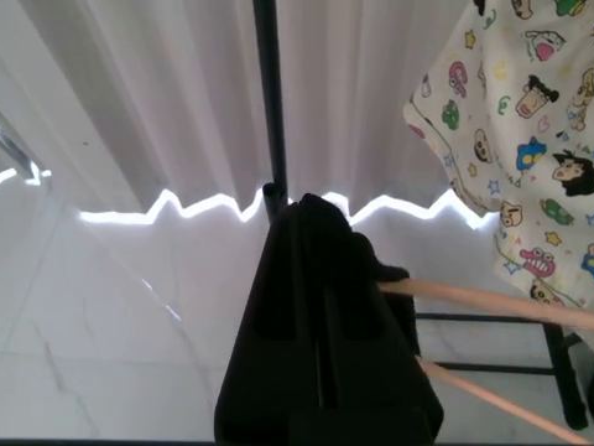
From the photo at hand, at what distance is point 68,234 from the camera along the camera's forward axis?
1.399 metres

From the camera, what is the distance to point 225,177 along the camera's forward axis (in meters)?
1.353

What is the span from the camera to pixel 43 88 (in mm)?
1062

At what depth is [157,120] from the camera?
1185 millimetres

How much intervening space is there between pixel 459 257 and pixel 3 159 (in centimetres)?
168.9

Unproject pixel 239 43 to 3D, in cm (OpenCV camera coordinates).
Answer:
(-14.2, -44.1, 98.2)

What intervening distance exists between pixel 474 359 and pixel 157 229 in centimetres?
109.0

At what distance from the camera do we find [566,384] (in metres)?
1.128

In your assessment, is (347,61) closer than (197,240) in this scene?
Yes

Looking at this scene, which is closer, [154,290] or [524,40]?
[524,40]

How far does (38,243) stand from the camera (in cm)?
138.7

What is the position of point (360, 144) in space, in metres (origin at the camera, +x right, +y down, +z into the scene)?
(0.190, -0.238, 1.234)

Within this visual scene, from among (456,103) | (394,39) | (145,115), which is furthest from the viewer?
(145,115)

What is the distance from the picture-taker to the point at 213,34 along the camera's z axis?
936 millimetres

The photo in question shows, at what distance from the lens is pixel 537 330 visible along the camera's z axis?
4.002 ft

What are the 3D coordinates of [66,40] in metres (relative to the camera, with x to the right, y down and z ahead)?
(-0.564, -0.448, 0.939)

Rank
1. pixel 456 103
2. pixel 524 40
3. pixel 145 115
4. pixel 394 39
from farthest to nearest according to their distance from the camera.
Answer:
pixel 145 115 > pixel 394 39 > pixel 456 103 > pixel 524 40

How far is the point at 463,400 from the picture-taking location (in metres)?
1.121

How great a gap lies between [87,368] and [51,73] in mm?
862

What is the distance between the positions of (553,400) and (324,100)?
40.31 inches

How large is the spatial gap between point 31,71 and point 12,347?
2.802 ft

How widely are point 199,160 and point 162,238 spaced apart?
1.003 feet
